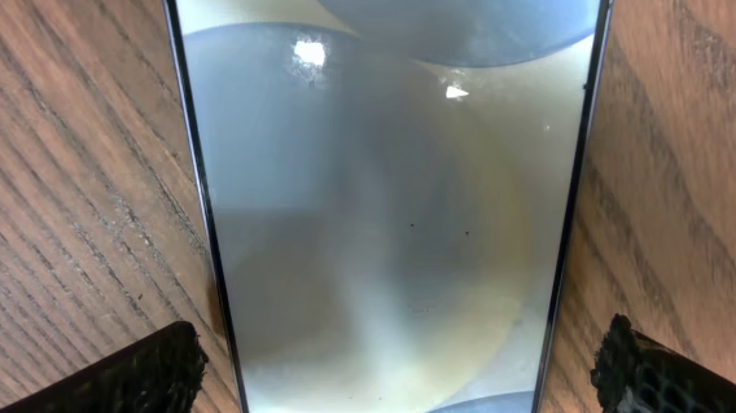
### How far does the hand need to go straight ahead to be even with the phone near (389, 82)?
The phone near (389, 82) is 1.6 cm ahead.

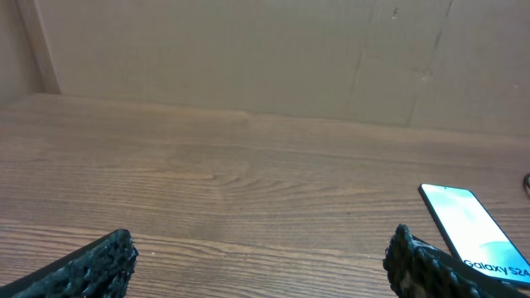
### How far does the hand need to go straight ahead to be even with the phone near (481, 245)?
The phone near (481, 245) is 16.2 cm ahead.

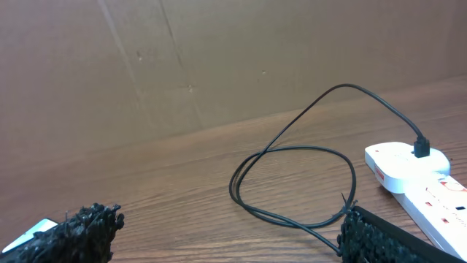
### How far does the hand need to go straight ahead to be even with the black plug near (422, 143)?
The black plug near (422, 143) is 16.2 cm ahead.

